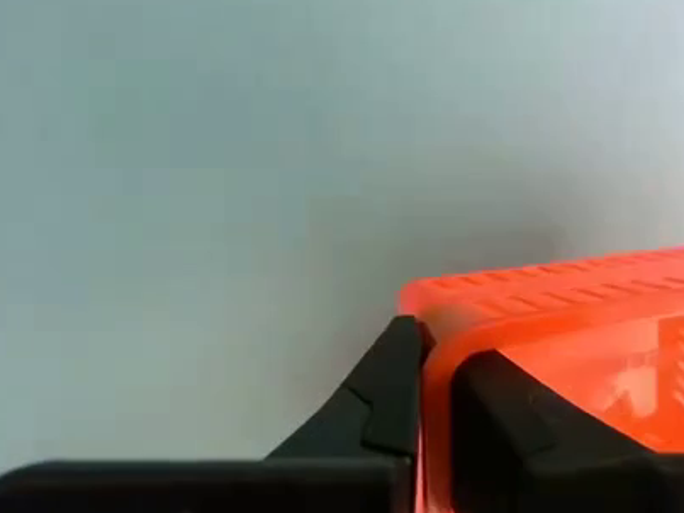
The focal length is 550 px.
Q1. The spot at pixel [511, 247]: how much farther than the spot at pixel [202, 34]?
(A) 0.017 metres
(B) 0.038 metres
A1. B

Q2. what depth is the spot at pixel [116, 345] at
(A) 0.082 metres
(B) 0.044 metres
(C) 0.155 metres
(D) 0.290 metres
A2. C

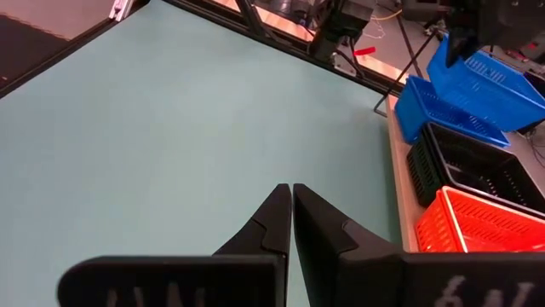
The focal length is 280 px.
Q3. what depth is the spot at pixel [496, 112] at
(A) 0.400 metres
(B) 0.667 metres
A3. A

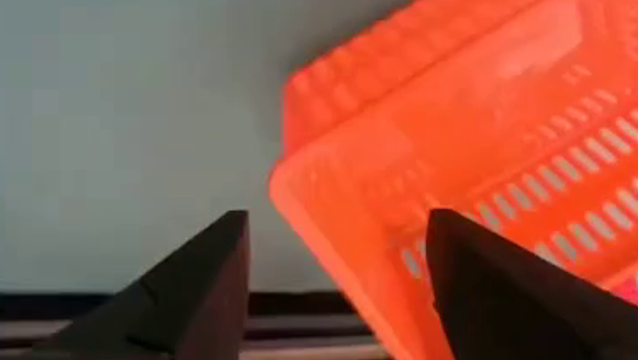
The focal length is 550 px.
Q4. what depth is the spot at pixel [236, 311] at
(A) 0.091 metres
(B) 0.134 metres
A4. A

